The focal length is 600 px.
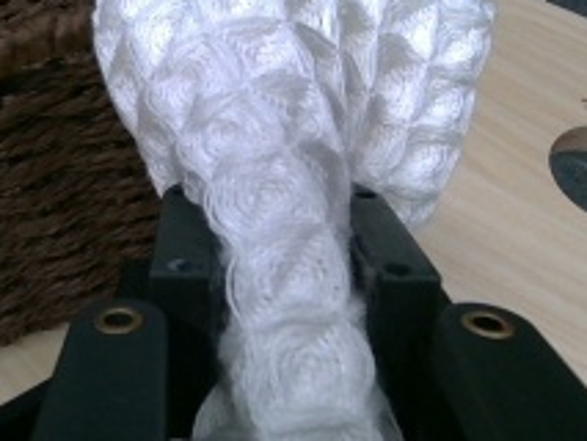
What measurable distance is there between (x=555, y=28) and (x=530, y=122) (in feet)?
0.21

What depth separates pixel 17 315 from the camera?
185 millimetres

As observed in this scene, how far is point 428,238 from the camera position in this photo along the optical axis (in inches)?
9.56

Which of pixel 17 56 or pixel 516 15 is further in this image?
pixel 516 15

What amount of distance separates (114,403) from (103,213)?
0.12 m

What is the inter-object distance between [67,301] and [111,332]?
13.6 cm

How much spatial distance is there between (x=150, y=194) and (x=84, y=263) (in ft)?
0.11

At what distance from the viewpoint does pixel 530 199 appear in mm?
257

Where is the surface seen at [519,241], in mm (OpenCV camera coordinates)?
(86, 7, 247)

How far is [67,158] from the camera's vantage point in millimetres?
141

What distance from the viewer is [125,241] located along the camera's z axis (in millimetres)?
179

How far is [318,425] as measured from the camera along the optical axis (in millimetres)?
69

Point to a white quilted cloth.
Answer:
(301, 84)

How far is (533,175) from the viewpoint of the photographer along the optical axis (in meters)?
0.26

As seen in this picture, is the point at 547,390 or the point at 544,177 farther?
the point at 544,177

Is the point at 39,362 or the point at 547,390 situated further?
the point at 39,362

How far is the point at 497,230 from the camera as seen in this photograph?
248 millimetres

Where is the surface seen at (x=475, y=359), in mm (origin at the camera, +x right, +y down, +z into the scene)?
(19, 15, 67)
